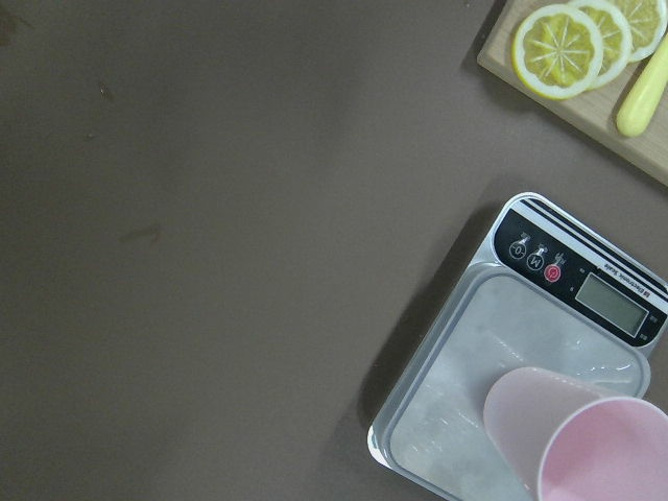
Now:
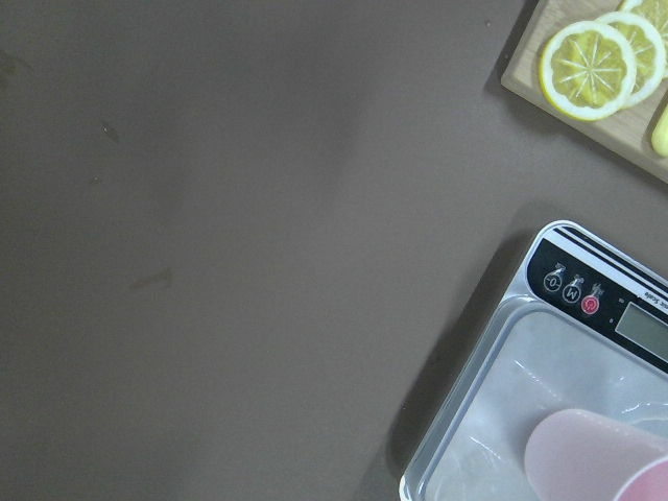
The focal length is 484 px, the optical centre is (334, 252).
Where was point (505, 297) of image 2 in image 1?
[472, 263]
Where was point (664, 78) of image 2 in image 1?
[629, 62]
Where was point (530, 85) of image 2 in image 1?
[503, 63]
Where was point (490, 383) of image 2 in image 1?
[454, 340]
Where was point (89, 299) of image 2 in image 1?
[81, 249]
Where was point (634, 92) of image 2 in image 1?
[600, 73]
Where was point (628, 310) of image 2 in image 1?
[588, 280]
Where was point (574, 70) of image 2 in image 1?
[545, 50]
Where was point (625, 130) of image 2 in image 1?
[592, 111]
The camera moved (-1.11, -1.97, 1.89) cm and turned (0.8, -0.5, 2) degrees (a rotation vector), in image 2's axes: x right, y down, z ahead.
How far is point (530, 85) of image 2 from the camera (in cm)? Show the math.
Match in image 1: (503, 63)
Lens distortion: small
With the camera's turn undone = (503, 63) rotated by (-0.8, 0.5, -2) degrees = (500, 64)
Shift in x = 500 - 530 = -30 px
Pixels from centre = 500 - 334 = 166 px
Depth = (focal length × move right - pixels from centre × move ahead) / shift = (484 × (-1.11) - 166 × 1.89) / (-30) = (-537.24 - 313.74) / (-30) = -850.98 / (-30) = 28.4 cm
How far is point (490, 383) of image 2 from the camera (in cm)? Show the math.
Match in image 1: (454, 340)
Lens distortion: small
With the camera's turn undone = (454, 340) rotated by (-0.8, 0.5, -2) degrees = (462, 343)
Shift in y = 343 - 383 = -40 px
Pixels from centre = 343 - 252 = 91 px
Depth = (focal length × move down - pixels from centre × move ahead) / shift = (484 × (-1.97) - 91 × 1.89) / (-40) = (-953.48 - 171.99) / (-40) = -1125.47 / (-40) = 28.1 cm
